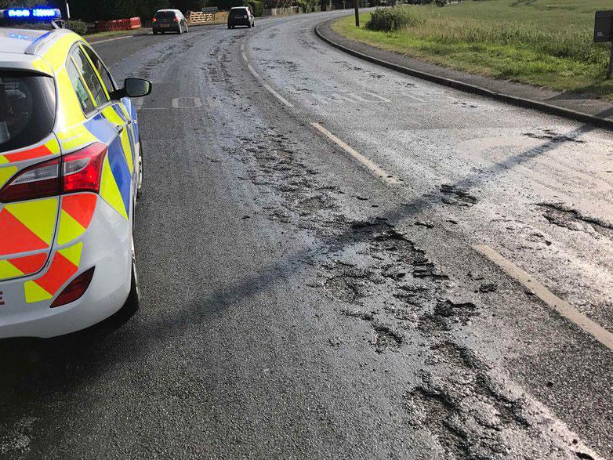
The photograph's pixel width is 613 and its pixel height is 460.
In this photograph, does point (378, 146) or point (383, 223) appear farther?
point (378, 146)

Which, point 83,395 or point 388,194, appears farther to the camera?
point 388,194

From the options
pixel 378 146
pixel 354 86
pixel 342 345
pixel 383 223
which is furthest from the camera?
pixel 354 86

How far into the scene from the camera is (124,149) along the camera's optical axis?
4.77 meters

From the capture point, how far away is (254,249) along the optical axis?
5.61m

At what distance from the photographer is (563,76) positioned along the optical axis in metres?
16.5

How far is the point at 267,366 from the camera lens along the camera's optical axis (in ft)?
12.3

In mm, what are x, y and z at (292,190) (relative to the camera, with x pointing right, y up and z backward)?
(-142, 406, -7435)

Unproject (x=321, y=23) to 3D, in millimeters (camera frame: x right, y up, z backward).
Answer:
(1005, 14522, -51825)

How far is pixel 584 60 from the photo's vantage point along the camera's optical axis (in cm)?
1984

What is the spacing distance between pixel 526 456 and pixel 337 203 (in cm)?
416

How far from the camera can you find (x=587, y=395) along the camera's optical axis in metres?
3.45

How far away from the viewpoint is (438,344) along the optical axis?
13.1ft

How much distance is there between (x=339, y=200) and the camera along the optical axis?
23.0 ft

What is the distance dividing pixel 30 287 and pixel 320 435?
4.75 feet

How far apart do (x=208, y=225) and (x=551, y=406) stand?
362cm

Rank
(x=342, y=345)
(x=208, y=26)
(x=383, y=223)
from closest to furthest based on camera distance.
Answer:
(x=342, y=345)
(x=383, y=223)
(x=208, y=26)

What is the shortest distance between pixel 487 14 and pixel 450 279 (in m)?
71.4

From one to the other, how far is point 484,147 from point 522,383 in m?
6.41

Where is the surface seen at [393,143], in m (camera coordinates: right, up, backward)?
(1.18, 1.17, -9.92)

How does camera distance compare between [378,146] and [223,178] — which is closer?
[223,178]

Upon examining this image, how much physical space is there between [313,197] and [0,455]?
15.0ft

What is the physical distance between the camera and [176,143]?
10.1m
